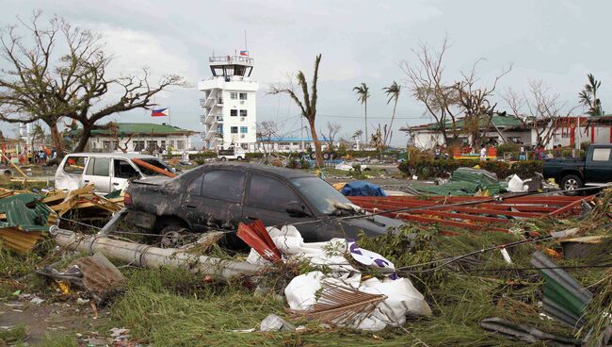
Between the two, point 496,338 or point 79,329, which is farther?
point 79,329

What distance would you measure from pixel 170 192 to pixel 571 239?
16.8ft

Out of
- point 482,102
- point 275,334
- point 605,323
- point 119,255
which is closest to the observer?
point 605,323

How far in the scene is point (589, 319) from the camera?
10.9 ft

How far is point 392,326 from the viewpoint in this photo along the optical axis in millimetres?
4012

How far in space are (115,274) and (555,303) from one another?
4480 millimetres

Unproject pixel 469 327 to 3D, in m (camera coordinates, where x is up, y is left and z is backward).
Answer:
(-1.19, -1.27, -3.75)

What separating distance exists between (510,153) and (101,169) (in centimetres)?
3437

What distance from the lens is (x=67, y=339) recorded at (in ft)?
13.4

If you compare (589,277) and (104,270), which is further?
(104,270)

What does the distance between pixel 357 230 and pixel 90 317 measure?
3.01 meters

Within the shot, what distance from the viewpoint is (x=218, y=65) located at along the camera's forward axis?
2985 inches

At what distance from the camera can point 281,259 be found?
16.7 feet

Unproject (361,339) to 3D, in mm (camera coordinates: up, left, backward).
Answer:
(-1288, -427, -3742)

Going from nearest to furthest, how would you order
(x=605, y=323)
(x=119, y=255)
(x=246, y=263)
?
(x=605, y=323)
(x=246, y=263)
(x=119, y=255)

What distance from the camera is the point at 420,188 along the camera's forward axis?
46.2 ft

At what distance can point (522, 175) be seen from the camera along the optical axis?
22609mm

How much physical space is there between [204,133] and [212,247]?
2961 inches

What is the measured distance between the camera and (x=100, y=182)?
11711mm

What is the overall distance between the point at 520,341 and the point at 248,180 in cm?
407

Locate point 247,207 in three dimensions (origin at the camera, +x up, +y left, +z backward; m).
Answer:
(-0.45, 0.78, -6.39)

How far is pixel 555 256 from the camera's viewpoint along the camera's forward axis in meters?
5.30

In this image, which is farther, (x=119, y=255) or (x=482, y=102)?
(x=482, y=102)
